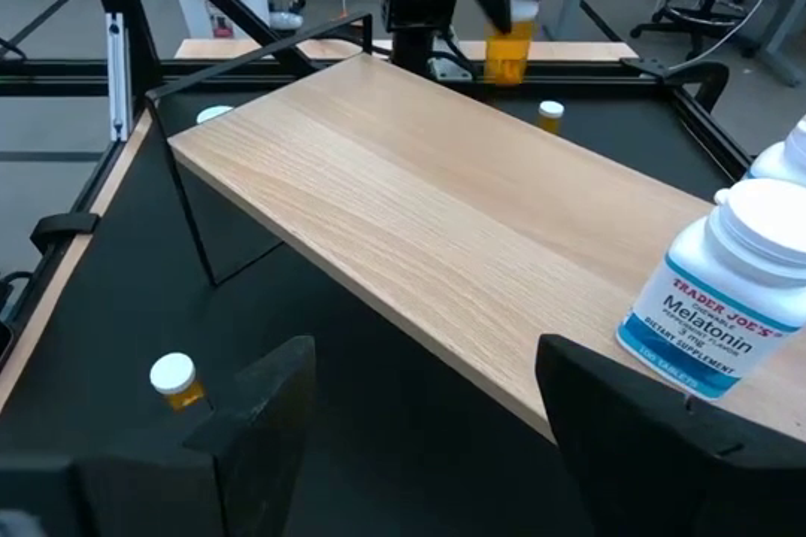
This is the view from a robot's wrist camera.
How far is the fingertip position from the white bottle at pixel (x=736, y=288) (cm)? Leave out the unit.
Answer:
12.9
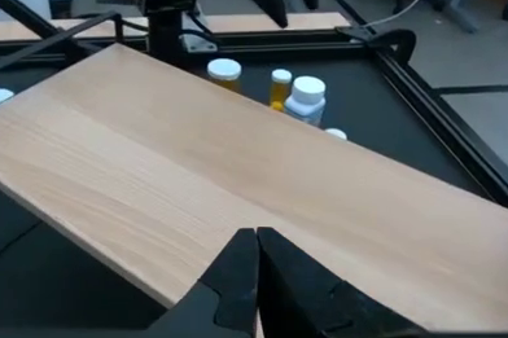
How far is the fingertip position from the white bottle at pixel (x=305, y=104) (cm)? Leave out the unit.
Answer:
43.6
